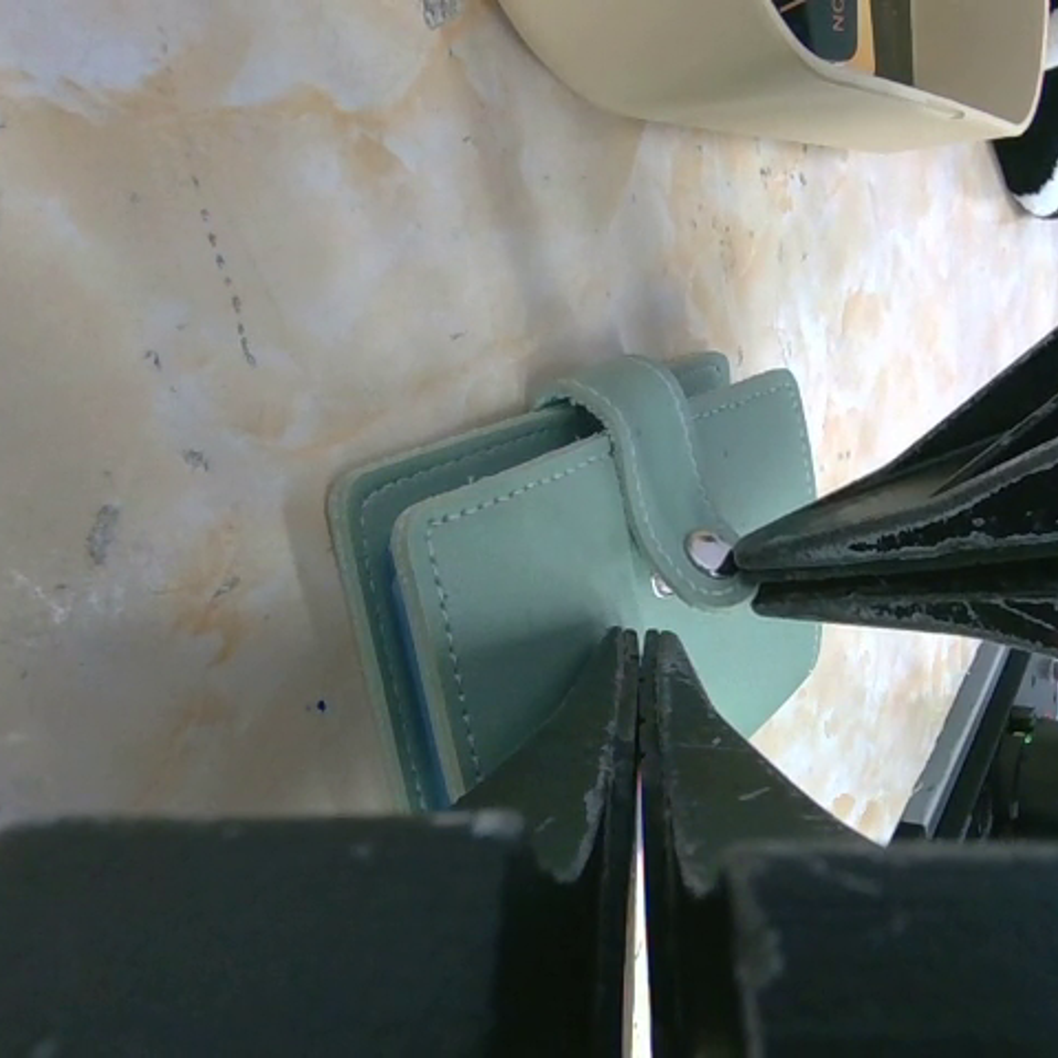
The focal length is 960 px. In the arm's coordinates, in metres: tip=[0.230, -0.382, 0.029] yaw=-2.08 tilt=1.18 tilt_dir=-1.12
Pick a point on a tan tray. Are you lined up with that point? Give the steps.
Tan tray: pixel (697, 65)
Spot straight below the gripper: (639, 652)
Offset right in the picture ≈ -0.007 m (as if seen from straight overhead; perspective puts the point's pixel right of the landing spot)
Offset up in the picture ≈ 0.086 m
Picture right, in the arm's axes = (cos(yaw), sin(yaw)) = (cos(-2.08), sin(-2.08)) = (-0.487, -0.873)
Picture up, in the arm's axes = (-sin(yaw), cos(yaw)) = (0.873, -0.487)
Move = offset right * picture right + offset up * picture up = -0.007 * (-0.487, -0.873) + 0.086 * (0.873, -0.487) = (0.078, -0.036) m
Target = tip + move = (0.230, -0.382) + (0.078, -0.036) = (0.308, -0.418) m
Length of the move = sqrt(0.078^2 + (-0.036)^2) = 0.086 m
Lined up (within 0.02 m)? 0.086 >= 0.02, so no
